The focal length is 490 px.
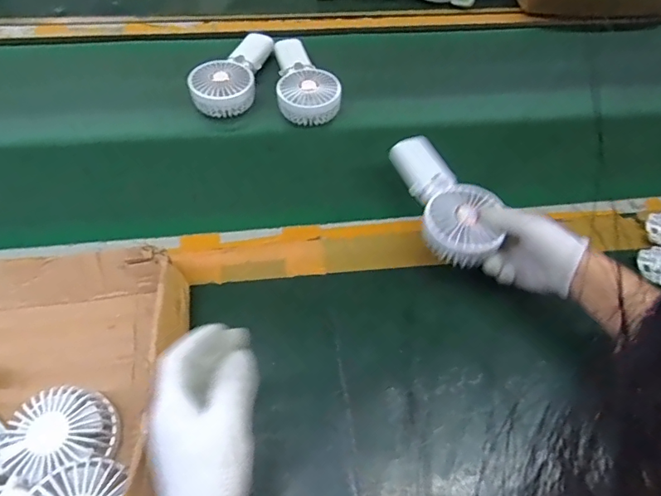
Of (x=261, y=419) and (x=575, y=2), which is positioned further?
(x=575, y=2)

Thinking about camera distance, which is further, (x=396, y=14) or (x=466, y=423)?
(x=396, y=14)

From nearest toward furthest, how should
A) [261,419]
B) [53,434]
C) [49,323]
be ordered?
[53,434] → [261,419] → [49,323]

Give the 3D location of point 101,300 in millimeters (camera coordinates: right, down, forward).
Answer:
(-242, 56, 533)

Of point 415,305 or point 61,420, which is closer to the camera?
point 61,420

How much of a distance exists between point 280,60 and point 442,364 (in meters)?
0.52

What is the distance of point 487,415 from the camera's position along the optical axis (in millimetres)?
486

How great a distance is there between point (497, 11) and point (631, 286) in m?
0.61

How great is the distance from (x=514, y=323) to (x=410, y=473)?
0.645 feet

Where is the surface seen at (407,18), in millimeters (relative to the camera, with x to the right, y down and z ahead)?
(138, -407, 868)

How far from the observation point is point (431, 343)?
1.729 feet

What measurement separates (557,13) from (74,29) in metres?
0.84

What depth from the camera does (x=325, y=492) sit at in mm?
447

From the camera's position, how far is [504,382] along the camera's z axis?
505 millimetres

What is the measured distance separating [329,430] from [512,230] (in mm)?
274

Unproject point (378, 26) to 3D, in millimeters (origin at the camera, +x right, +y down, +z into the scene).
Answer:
(84, -385, 855)

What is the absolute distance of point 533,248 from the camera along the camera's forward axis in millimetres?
496

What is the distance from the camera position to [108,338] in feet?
1.69

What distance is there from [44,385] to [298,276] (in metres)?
0.27

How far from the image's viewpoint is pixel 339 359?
51.5 cm

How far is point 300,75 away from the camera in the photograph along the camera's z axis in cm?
69.2

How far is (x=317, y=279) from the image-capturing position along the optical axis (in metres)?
0.57

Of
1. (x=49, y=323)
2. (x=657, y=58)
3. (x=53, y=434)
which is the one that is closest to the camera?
(x=53, y=434)
